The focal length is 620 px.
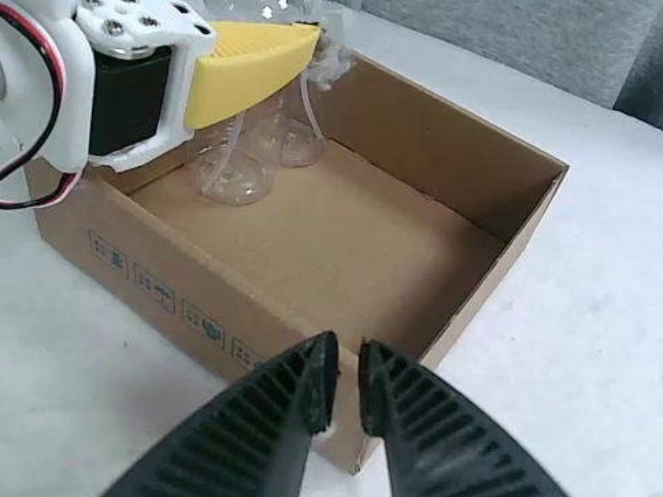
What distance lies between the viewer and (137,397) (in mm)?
230

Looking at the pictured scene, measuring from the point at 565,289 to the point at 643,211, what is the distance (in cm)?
10.2

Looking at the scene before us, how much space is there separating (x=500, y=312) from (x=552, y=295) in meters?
0.035

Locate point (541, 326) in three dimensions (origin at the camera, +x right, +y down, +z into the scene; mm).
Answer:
(102, 38, 294)

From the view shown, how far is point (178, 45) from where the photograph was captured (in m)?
0.175

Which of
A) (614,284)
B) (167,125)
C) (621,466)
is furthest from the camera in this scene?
(614,284)

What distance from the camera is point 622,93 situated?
0.469 meters

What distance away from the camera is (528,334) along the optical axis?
0.289 meters

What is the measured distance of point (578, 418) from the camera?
26.0 centimetres

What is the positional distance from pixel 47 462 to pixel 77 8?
0.461 feet

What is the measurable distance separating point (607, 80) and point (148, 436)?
0.391 m

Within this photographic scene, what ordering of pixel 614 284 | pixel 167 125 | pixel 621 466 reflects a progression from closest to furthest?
1. pixel 167 125
2. pixel 621 466
3. pixel 614 284

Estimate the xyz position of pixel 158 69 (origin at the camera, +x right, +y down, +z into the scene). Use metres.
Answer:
(-0.047, -0.049, 0.174)

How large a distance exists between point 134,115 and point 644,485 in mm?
234

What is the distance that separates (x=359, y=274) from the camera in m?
0.294

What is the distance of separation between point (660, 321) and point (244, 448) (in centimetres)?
28.2

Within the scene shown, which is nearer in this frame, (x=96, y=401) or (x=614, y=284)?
(x=96, y=401)

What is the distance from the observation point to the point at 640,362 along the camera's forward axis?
0.288 metres

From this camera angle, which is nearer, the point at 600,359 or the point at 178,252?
the point at 178,252

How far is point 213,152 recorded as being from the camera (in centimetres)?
30.1

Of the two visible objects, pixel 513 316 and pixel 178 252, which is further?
pixel 513 316

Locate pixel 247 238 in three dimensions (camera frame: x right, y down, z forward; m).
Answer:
(-0.040, -0.005, 0.297)

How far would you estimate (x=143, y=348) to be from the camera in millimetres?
243
